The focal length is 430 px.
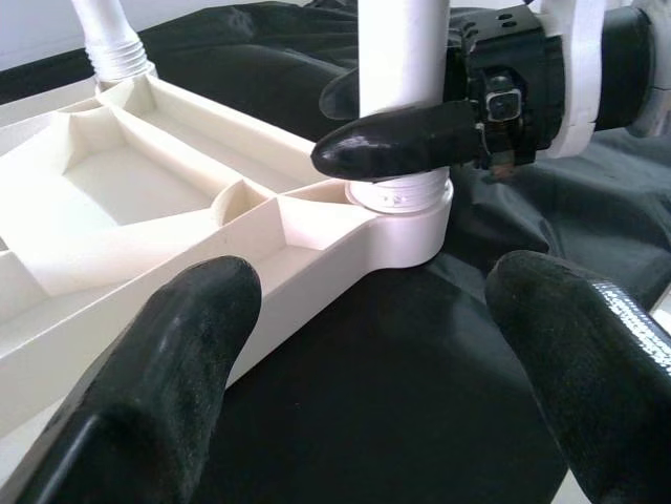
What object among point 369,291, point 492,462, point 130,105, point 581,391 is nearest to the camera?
point 581,391

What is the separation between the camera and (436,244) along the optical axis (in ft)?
0.751

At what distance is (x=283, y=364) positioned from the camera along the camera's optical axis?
0.643ft

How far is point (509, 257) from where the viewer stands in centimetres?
9.7

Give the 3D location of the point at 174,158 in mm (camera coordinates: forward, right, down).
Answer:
(278, -107, -60)

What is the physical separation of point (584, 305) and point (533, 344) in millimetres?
15

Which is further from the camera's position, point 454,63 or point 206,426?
point 454,63

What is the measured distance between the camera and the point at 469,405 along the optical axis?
0.180m

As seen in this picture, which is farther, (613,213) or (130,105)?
(130,105)

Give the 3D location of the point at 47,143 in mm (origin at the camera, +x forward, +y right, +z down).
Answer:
(291, -199, -73)

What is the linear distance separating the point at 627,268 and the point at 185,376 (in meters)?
0.243

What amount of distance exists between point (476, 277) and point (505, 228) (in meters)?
0.041

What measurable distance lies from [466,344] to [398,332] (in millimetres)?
32

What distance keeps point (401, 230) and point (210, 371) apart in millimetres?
150

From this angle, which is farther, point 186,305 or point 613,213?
point 613,213

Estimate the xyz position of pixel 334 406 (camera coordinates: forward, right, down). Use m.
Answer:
(0.183, -0.002, 0.066)

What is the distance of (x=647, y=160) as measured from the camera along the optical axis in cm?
29.4

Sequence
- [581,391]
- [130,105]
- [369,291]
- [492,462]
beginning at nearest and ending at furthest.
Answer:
[581,391] → [492,462] → [369,291] → [130,105]

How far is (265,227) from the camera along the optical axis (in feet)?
0.683

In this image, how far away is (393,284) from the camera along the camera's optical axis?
23.1 cm

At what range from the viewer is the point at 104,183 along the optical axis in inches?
11.61

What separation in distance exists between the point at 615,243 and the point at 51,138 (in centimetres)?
36.7

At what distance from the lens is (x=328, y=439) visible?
0.566 feet
